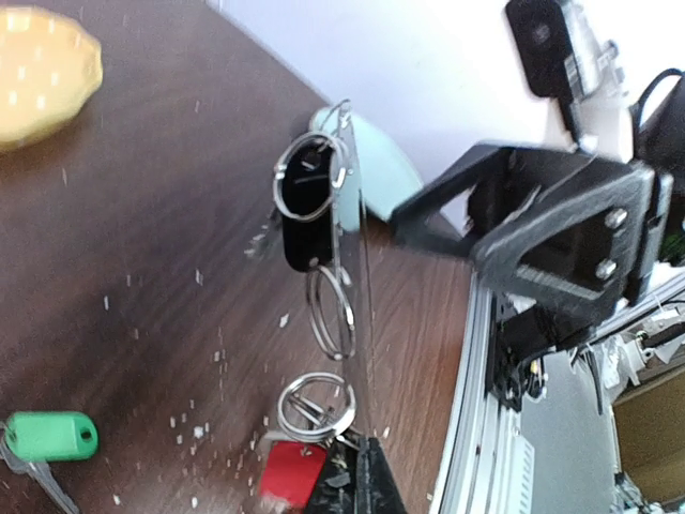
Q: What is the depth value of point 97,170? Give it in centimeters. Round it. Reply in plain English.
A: It's 21cm away.
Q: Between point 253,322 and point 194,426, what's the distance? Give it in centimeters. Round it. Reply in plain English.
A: ~8cm
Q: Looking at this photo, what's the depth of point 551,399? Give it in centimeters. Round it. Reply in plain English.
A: I'd estimate 47cm.
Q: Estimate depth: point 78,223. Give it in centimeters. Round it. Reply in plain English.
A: I'd say 18cm.
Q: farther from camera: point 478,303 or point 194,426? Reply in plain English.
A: Point 478,303 lies farther out.
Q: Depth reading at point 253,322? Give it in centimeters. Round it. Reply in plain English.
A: I'd say 24cm.
